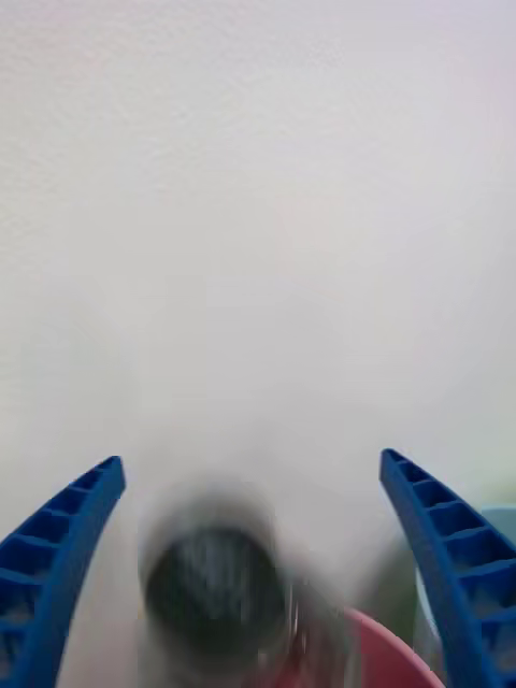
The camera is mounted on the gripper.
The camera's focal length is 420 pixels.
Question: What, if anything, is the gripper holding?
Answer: Nothing appears to be held.

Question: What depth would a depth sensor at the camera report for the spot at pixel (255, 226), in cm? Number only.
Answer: 22.4

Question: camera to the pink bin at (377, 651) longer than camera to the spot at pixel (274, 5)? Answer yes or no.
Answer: yes

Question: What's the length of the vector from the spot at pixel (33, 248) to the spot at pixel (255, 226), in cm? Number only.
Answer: 10.8

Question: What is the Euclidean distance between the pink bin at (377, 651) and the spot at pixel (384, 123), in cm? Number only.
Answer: 29.6

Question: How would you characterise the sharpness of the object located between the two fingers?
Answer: It is noticeably blurred.

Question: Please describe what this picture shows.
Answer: The picture shows two blue ribbed gripper fingers in front of a pale, plain surface, with a blurred dark-topped object between them and parts of a pink and a light blue container at the lower right.

